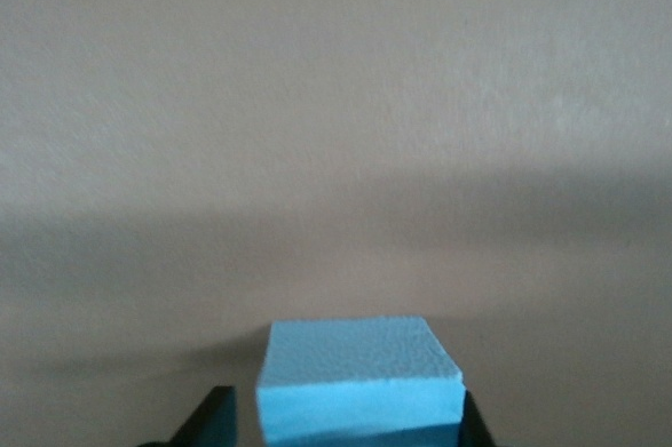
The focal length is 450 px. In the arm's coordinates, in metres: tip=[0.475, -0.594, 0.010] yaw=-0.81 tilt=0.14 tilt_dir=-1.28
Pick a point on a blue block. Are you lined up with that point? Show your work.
Blue block: at (361, 410)
Spot straight below the gripper: (342, 422)
Error right in the picture ≈ 0.004 m
Error up in the picture ≈ 0.024 m
Picture right, in the arm's axes = (cos(yaw), sin(yaw)) = (cos(-0.81), sin(-0.81)) = (0.689, -0.724)
Picture up, in the arm's axes = (-sin(yaw), cos(yaw)) = (0.724, 0.689)
Move = error right × picture right + error up × picture up = 0.004 × (0.689, -0.724) + 0.024 × (0.724, 0.689) = (0.020, 0.014) m
Goal = tip + move = (0.475, -0.594) + (0.020, 0.014) = (0.495, -0.580) m
Length of the move = √(0.020² + 0.014²) = 0.024 m
Lined up (within 0.02 m)? 0.024 ≥ 0.02, so no
